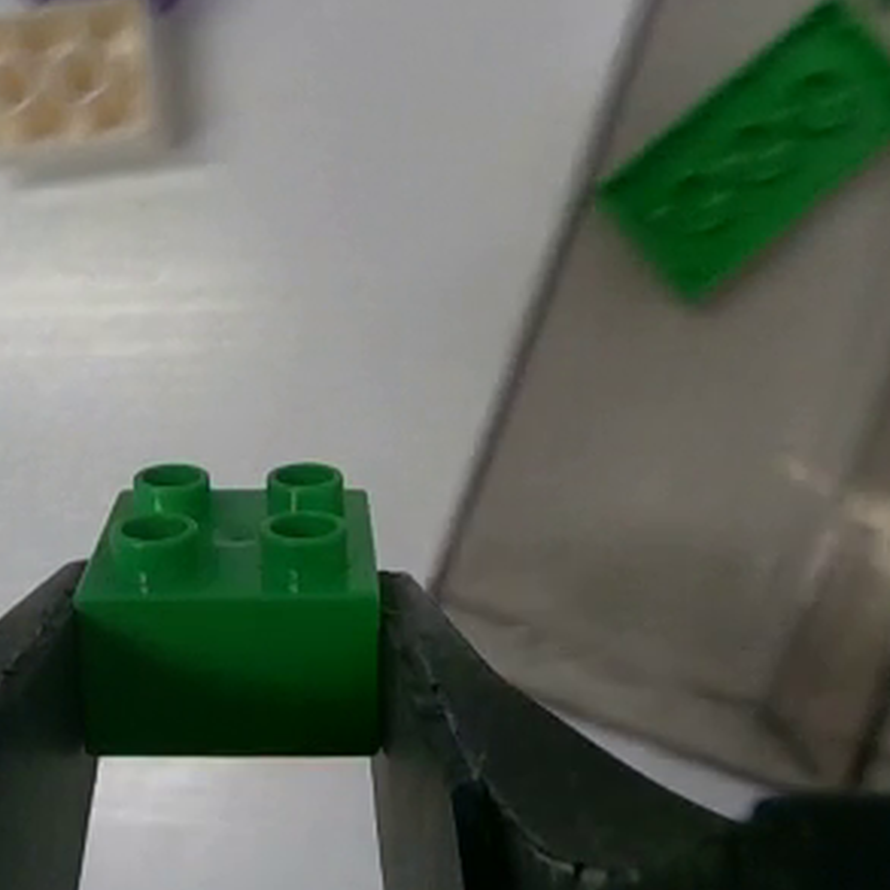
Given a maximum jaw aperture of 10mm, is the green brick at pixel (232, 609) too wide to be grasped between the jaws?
yes
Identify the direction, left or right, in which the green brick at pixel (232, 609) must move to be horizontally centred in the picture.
right
